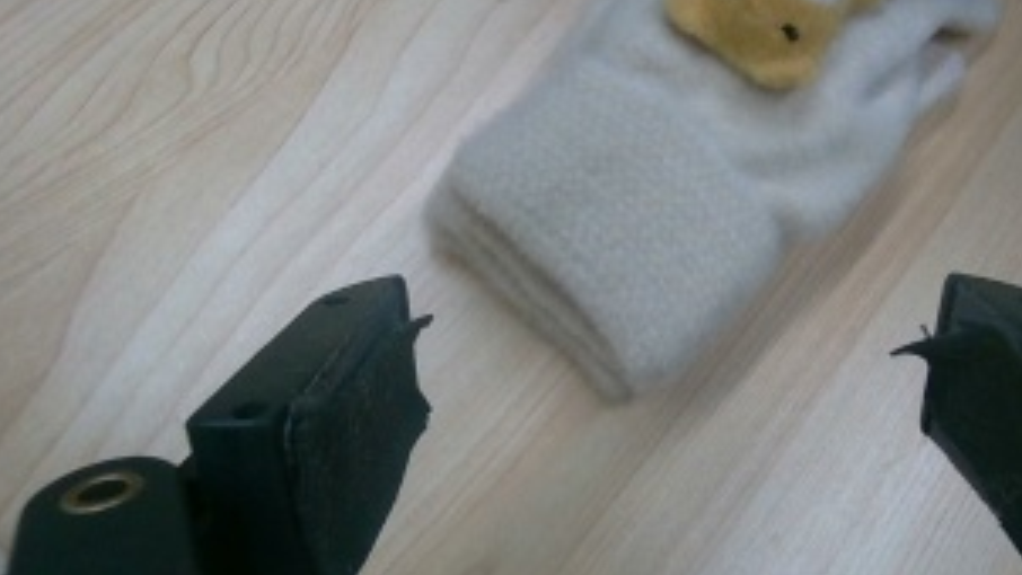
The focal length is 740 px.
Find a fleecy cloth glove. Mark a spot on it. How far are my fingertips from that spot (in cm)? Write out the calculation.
Where the fingertips would meet: at (655, 303), depth ≈ 10.8 cm
Fleecy cloth glove: at (624, 201), depth ≈ 17.1 cm
Forward = object depth - fingertip depth = 17.1 - 10.8 = 6.3 cm
Right of the fingertips ≈ -0.4 cm
Down from the fingertips ≈ -2.7 cm
Straight-line distance = √(forward² + right² + down²) = √(6.3² + (-0.4)² + (-2.7)²) = 6.9 cm
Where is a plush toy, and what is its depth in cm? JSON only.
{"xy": [763, 5], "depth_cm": 17.1}
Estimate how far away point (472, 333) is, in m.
0.20
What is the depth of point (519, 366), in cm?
19.4
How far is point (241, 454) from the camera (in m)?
0.07
